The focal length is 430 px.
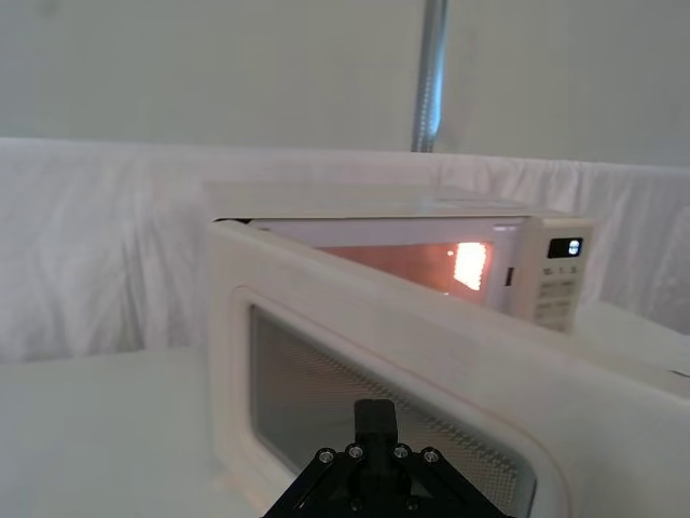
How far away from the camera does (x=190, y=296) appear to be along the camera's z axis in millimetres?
713

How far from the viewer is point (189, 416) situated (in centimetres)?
50.6

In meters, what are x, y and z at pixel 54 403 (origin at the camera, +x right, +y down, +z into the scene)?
(-0.357, 0.174, 0.514)

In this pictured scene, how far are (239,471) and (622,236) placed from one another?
3.331ft

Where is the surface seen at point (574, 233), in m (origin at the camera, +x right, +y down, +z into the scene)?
(0.260, -0.030, 0.488)

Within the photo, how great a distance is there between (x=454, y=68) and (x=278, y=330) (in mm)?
932

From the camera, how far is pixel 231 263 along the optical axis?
1.104 ft

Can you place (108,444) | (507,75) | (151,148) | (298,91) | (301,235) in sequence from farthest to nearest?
(507,75), (298,91), (151,148), (108,444), (301,235)

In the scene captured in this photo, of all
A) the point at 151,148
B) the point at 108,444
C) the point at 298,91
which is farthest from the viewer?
the point at 298,91

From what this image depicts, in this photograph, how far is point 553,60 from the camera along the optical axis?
109.6 centimetres

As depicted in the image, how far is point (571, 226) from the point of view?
1.590 ft

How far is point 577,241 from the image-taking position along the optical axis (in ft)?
1.618

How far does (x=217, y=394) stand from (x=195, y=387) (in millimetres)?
191

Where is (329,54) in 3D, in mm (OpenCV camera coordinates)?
(-40, -448, 928)

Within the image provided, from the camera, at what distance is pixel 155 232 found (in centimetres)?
66.7

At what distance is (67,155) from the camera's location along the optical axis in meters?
0.603

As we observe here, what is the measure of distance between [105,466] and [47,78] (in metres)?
0.714

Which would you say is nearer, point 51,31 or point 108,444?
point 108,444

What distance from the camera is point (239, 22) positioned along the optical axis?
850mm

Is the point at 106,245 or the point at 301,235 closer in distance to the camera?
the point at 301,235

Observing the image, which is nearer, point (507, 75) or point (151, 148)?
point (151, 148)

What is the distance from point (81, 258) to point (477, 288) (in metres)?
0.573

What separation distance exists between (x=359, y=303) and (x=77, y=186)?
1.849 ft
